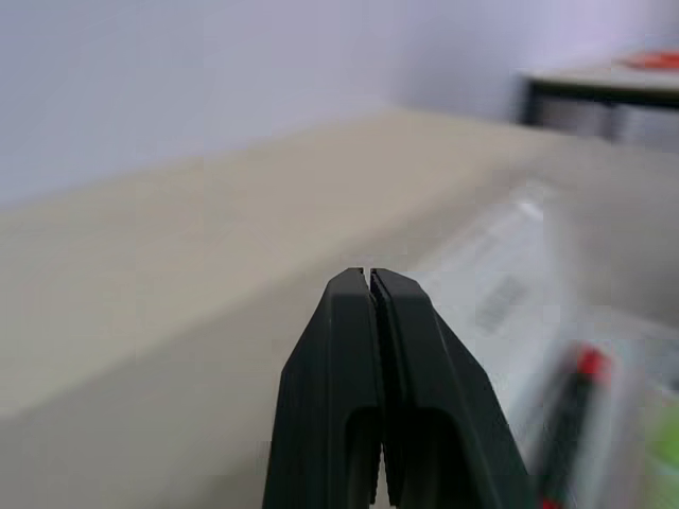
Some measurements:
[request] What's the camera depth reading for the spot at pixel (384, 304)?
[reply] Approximately 7.6 cm.
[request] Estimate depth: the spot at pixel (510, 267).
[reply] Close to 22.7 cm.
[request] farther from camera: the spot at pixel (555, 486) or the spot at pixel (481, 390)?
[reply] Probably the spot at pixel (555, 486).
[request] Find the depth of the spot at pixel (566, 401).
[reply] The camera is 21.7 cm from the spot at pixel (566, 401).
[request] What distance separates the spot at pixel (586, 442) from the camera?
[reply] Maybe 19.7 cm.
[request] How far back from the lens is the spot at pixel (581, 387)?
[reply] 22.5 cm, roughly.
